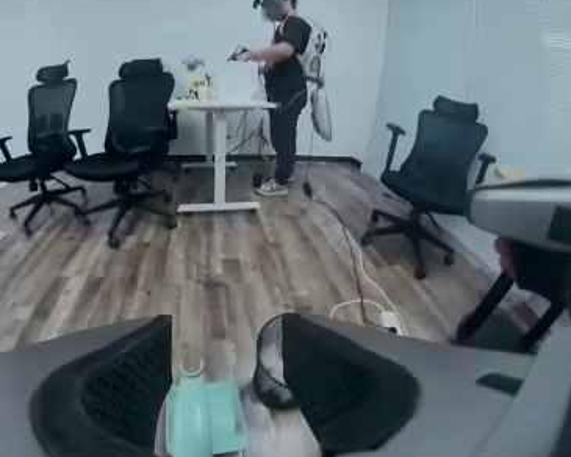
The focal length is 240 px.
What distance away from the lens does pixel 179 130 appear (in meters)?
2.260

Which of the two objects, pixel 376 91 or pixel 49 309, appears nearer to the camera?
pixel 49 309

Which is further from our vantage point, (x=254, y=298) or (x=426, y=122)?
(x=426, y=122)

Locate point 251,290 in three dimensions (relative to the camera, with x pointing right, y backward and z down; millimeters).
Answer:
(-157, -1118, 299)

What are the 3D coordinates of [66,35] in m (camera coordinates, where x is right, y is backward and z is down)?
(-2.075, -1.225, -1.937)

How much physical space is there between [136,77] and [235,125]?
4.234 ft

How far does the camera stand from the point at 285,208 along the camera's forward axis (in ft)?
6.048

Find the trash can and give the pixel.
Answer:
(268, 365)

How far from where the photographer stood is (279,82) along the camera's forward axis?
4.898 feet

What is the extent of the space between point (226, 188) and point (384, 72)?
2.225m

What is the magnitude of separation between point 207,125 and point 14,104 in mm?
2329

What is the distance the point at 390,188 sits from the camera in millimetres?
1372

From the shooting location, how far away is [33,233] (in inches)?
39.87

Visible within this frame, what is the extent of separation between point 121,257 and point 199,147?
5.726 ft

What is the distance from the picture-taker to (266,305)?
106.2 cm

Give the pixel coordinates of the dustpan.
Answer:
(194, 418)

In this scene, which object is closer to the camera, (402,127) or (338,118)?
(402,127)

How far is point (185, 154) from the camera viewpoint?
242.1cm

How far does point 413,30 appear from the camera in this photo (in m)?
1.800
